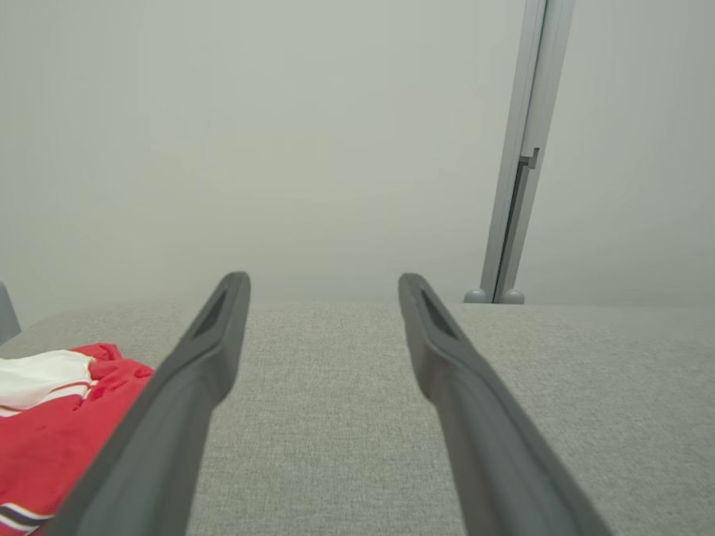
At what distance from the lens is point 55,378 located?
248mm

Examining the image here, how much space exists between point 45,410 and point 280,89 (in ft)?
1.743

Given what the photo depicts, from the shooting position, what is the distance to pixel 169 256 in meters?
0.713

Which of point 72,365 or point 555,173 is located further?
point 555,173

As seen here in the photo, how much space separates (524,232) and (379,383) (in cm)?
50.5

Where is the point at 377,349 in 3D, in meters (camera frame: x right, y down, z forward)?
(0.018, 0.074, 0.357)

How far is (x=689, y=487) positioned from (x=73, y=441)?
1.154 ft

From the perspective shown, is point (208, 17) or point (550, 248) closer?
point (208, 17)

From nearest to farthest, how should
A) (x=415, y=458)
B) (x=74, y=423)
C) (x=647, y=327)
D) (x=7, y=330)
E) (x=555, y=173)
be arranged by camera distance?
(x=74, y=423) → (x=415, y=458) → (x=647, y=327) → (x=555, y=173) → (x=7, y=330)

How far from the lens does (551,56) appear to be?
58.9cm

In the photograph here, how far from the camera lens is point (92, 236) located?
0.694 metres

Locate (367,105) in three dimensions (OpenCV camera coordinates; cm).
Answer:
(1.7, -25.6, 61.2)

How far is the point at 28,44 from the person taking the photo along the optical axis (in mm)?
559

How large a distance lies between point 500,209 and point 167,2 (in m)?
0.623

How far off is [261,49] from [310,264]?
1.193ft

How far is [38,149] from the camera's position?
0.628 metres

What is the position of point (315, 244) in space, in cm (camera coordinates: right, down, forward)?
(-7.5, -4.1, 70.7)

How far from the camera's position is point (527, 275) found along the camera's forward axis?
2.421ft

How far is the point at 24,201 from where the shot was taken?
2.183 ft

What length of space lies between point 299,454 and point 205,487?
2.30 inches

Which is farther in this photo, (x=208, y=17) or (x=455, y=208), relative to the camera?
(x=455, y=208)

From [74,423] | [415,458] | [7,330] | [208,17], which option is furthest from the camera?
[7,330]

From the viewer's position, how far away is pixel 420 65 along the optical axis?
589mm
